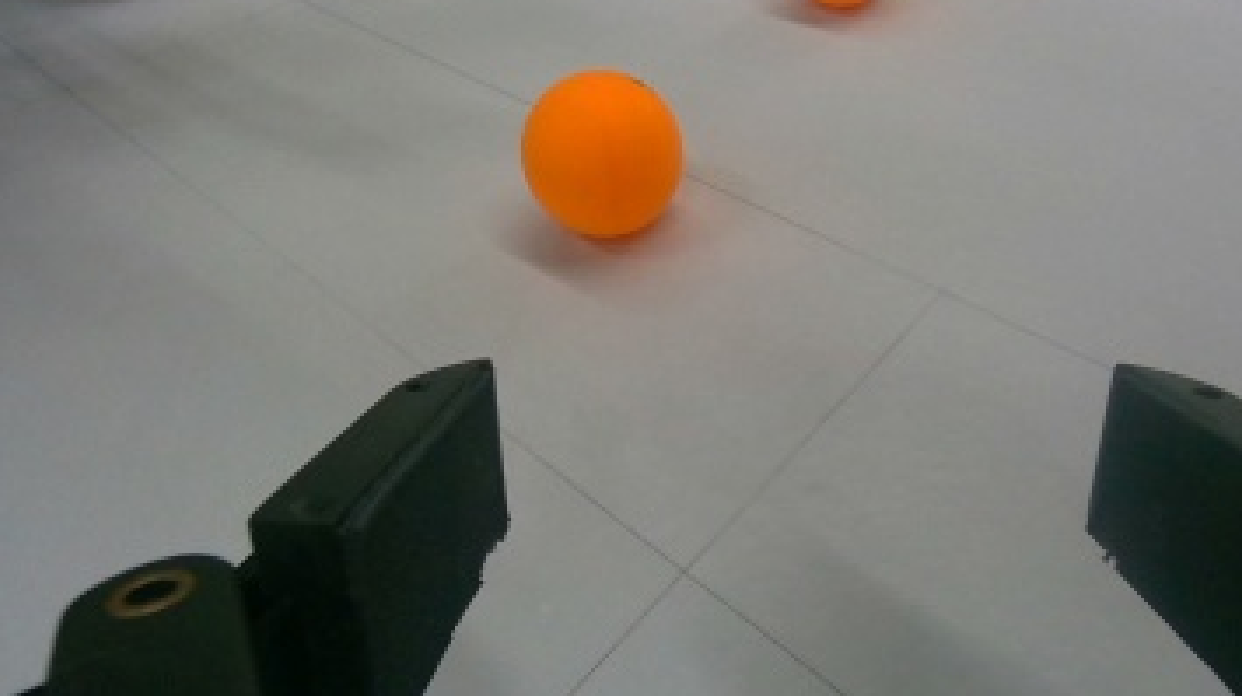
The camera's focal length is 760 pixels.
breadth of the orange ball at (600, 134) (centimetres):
3.7
